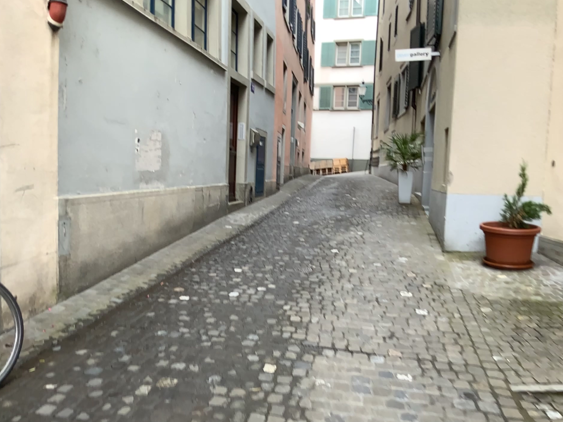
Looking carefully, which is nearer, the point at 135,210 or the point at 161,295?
the point at 161,295

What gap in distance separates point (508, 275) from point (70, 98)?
4409 mm

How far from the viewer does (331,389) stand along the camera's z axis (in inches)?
104

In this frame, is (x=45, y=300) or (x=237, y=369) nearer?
(x=237, y=369)

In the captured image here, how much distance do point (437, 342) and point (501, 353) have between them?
1.33 feet

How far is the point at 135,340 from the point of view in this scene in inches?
125

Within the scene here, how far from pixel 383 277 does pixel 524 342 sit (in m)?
1.55

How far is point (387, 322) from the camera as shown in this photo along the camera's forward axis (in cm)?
360

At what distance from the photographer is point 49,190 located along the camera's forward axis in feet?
11.7

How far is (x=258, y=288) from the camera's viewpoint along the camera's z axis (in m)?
4.27

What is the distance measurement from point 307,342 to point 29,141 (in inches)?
93.0

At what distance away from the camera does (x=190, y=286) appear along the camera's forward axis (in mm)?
4287

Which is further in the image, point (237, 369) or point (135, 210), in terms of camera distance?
point (135, 210)

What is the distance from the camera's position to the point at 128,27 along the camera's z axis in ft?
14.9

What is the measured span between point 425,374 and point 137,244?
3.22m

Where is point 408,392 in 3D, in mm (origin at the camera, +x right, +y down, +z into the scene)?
(703, 1006, 2642)

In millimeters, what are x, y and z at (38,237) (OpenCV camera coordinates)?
(-1774, 194, 3452)

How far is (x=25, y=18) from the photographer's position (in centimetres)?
317

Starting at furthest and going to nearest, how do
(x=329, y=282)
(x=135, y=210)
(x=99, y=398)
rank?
(x=135, y=210), (x=329, y=282), (x=99, y=398)

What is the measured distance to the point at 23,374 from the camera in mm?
2710

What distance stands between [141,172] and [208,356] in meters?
2.53

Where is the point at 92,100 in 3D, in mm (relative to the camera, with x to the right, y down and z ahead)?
(-1624, -945, 4062)

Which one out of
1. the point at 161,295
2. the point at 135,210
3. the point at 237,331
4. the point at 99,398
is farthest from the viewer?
the point at 135,210
